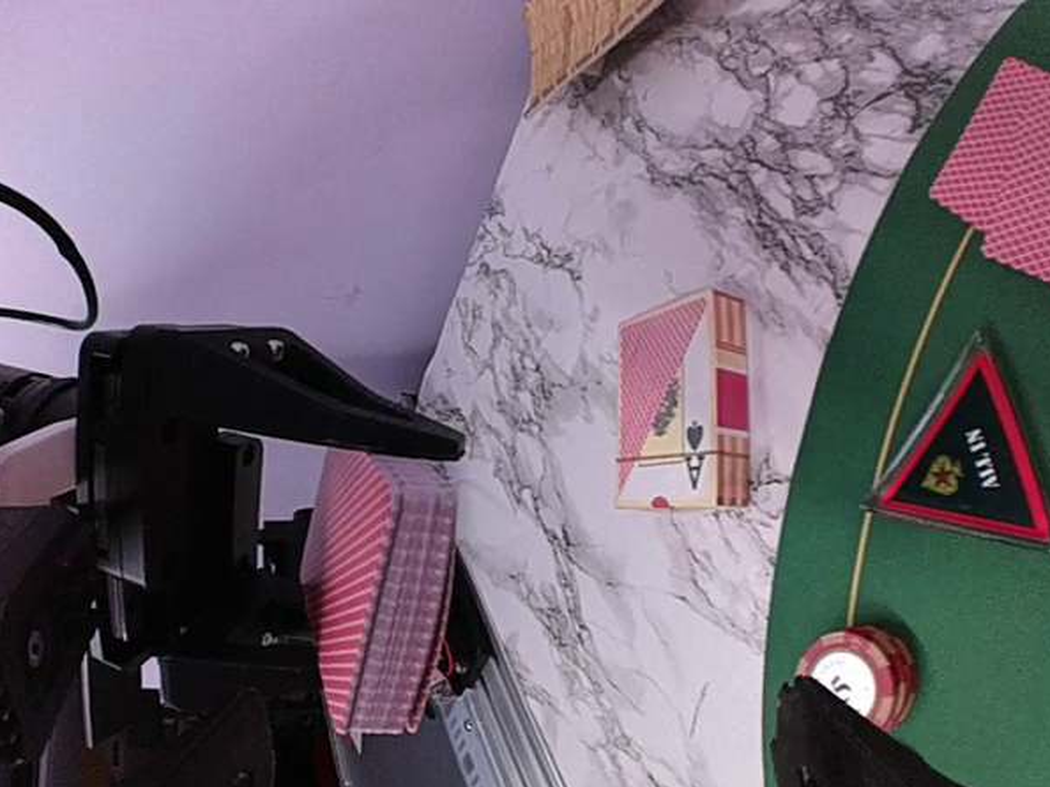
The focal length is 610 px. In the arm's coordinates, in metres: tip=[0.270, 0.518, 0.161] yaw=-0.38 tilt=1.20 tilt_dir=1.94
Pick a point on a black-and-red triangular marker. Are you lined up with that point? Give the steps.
Black-and-red triangular marker: at (964, 473)
Spot straight below the gripper: (894, 644)
Gap right in the picture ≈ 0.029 m
Gap up in the picture ≈ 0.049 m
Picture right, in the arm's axes = (cos(yaw), sin(yaw)) = (cos(-0.38), sin(-0.38)) = (0.929, -0.371)
Picture up, in the arm's axes = (-sin(yaw), cos(yaw)) = (0.371, 0.929)
Move = gap right × picture right + gap up × picture up = 0.029 × (0.929, -0.371) + 0.049 × (0.371, 0.929) = (0.045, 0.035) m
Goal = tip + move = (0.270, 0.518) + (0.045, 0.035) = (0.315, 0.553) m
Length of the move = √(0.045² + 0.035²) = 0.057 m
Lined up (within 0.02 m)? 0.057 ≥ 0.02, so no
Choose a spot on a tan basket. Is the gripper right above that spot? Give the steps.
Tan basket: at (575, 34)
Spot straight below the gripper: (894, 644)
Gap right in the picture ≈ -0.123 m
Gap up in the picture ≈ 0.387 m
Picture right, in the arm's axes = (cos(yaw), sin(yaw)) = (cos(-0.38), sin(-0.38)) = (0.929, -0.371)
Picture up, in the arm's axes = (-sin(yaw), cos(yaw)) = (0.371, 0.929)
Move = gap right × picture right + gap up × picture up = -0.123 × (0.929, -0.371) + 0.387 × (0.371, 0.929) = (0.029, 0.405) m
Goal = tip + move = (0.270, 0.518) + (0.029, 0.405) = (0.299, 0.923) m
Length of the move = √(0.029² + 0.405²) = 0.406 m
Lined up (within 0.02 m)? 0.406 ≥ 0.02, so no
